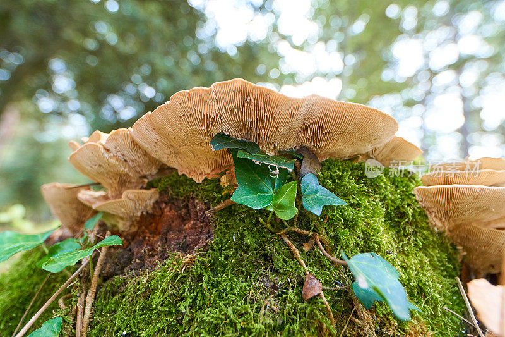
<question>Is the ivy stem at column 307, row 273 farther from the camera than the shelf mushroom cap at column 255, row 124?</question>
<answer>No</answer>
<question>Guess how far point column 143, row 219 is from the lens. Tell me briefly.</question>
<answer>Close to 0.203 metres.</answer>
<question>Camera-to-ivy leaf at column 77, row 255 range? Tell me briefly.</question>
<answer>Close to 0.146 metres.</answer>
<question>Find the real distance, not the image one, between the ivy leaf at column 77, row 255 and the shelf mushroom cap at column 255, row 124. Tell me briefly.</question>
<answer>That's roughly 0.126 metres.</answer>
